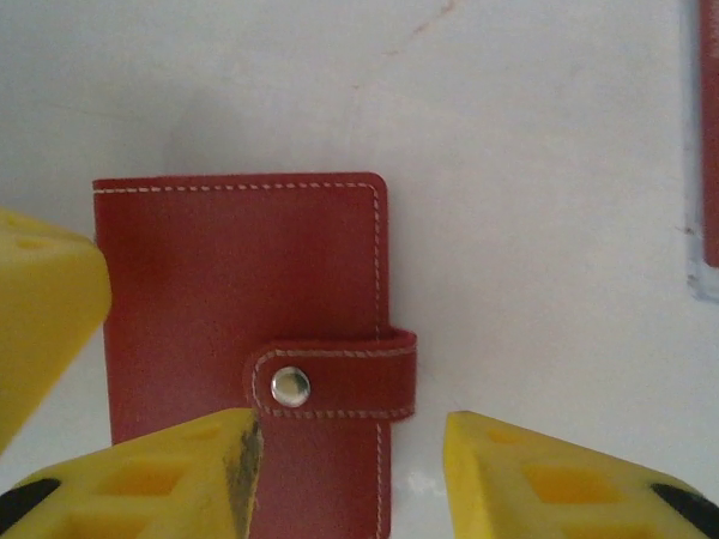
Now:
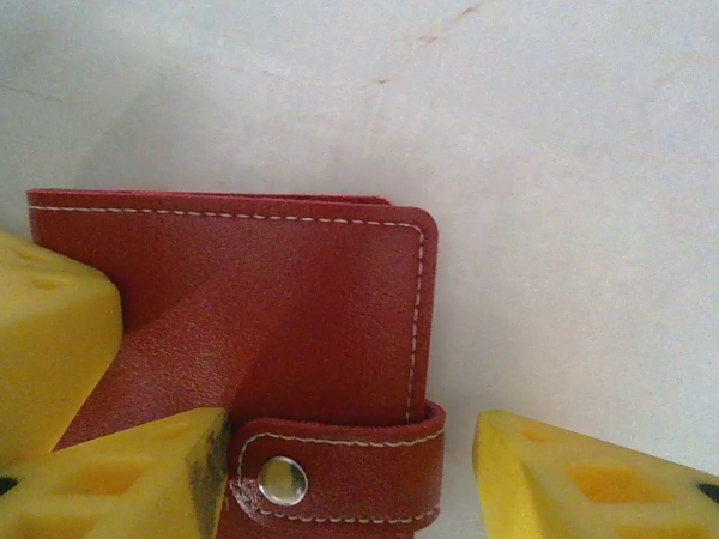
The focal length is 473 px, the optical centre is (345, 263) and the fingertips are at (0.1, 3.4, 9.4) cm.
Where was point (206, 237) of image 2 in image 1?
[222, 206]
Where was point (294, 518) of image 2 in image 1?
[300, 415]
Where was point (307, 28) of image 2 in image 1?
[300, 51]
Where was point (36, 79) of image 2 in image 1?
[109, 101]
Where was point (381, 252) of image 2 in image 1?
[347, 206]
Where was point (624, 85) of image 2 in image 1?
[544, 76]
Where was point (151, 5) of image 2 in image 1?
[187, 39]
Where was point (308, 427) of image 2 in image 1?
[307, 343]
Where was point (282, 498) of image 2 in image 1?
[290, 401]
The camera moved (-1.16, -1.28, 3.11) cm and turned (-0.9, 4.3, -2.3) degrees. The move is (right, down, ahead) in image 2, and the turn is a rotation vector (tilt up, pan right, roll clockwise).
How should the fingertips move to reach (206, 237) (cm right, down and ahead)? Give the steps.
Match in image 1: (222, 206)
Lens distortion: small
With the camera's turn undone = (222, 206) rotated by (0.9, -4.3, 2.3) degrees = (186, 191)
Disparity in y = 191 - 237 = -46 px
Pixels from centre = 191 - 263 = -72 px
Depth = (focal length · move down - pixels from centre · move ahead) / disparity = (473 · (-1.28) - (-72) · 3.11) / (-46) = (-605.44 - (-223.92)) / (-46) = -381.52 / (-46) = 8.3 cm
Right of the camera = (x - centre x) · depth / focal length = (206 - 345) · 8.3 / 473 = -2.4 cm
Down from the camera = (y - centre y) · depth / focal length = (237 - 263) · 8.3 / 473 = -0.5 cm
Offset = (right, down, depth) - fingertips = (-2.4, -0.5, 8.3) - (0.1, 3.4, 9.4) = (-2.5, -3.9, -1.1) cm
Between the fingers? no
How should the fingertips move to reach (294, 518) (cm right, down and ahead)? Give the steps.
Match in image 1: (300, 415)
Lens distortion: small
With the camera's turn undone = (300, 415) rotated by (0.9, -4.3, 2.3) degrees = (258, 406)
Disparity in y = 406 - 518 = -112 px
Pixels from centre = 406 - 263 = 143 px
Depth = (focal length · move down - pixels from centre · move ahead) / disparity = (473 · (-1.28) - 143 · 3.11) / (-112) = (-605.44 - 444.73) / (-112) = -1050.17 / (-112) = 9.4 cm
Right of the camera = (x - centre x) · depth / focal length = (294 - 345) · 9.4 / 473 = -1.0 cm
Down from the camera = (y - centre y) · depth / focal length = (518 - 263) · 9.4 / 473 = 5.1 cm
Offset = (right, down, depth) - fingertips = (-1.0, 5.1, 9.4) - (0.1, 3.4, 9.4) = (-1.1, 1.7, 0.0) cm
Between the fingers? maybe
